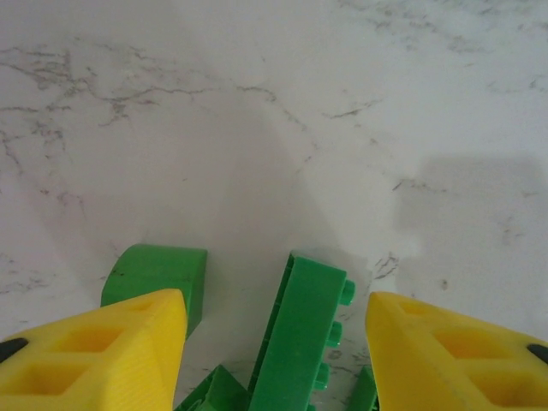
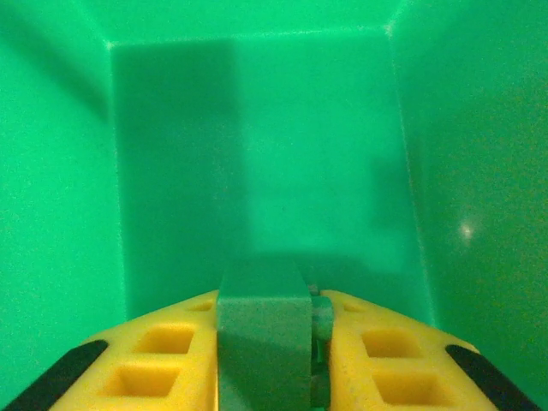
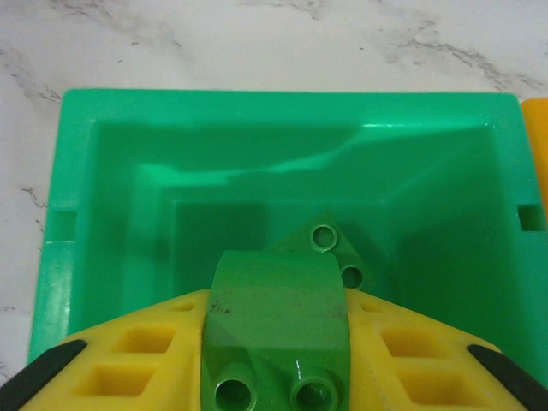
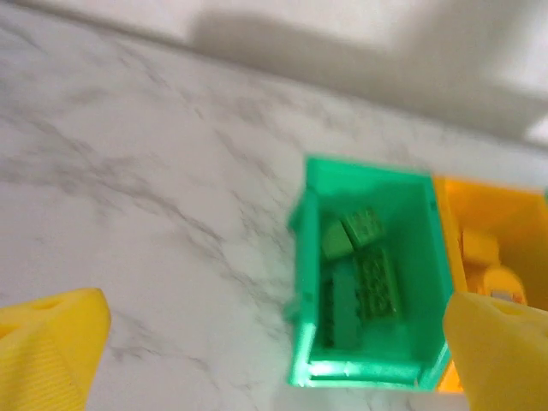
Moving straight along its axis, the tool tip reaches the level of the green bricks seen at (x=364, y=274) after 0.174 metres.
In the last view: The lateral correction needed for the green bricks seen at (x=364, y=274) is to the right.
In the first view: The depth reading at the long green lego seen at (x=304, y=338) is 0.116 metres.
